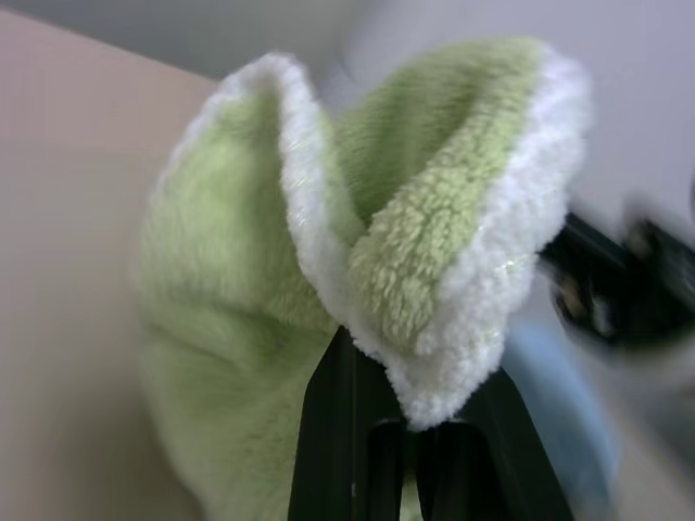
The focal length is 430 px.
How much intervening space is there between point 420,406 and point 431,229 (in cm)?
2.4

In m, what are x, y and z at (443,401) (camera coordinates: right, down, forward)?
(0.013, 0.019, 0.059)

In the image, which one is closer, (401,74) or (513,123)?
(513,123)

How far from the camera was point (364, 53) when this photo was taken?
2.745 feet

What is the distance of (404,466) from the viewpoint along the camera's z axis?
64 mm

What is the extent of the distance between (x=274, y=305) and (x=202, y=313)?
0.075ft

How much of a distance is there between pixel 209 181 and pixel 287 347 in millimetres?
46

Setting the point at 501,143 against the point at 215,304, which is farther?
the point at 215,304

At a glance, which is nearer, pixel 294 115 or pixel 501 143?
pixel 501 143

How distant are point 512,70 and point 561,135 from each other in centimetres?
1.4

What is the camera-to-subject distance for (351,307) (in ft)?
0.218

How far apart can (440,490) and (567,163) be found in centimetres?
5.1

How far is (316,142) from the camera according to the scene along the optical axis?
0.266 feet

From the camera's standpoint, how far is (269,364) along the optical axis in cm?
11.1

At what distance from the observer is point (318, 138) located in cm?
8.2

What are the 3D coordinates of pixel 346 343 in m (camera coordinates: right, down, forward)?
(0.000, 0.012, 0.064)

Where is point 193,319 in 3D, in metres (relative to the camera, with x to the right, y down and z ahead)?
(-0.042, 0.016, 0.118)

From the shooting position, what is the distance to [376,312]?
0.063 metres

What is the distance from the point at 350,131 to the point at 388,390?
0.211 ft

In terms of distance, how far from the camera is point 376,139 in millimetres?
99

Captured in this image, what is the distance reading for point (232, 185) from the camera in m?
0.107
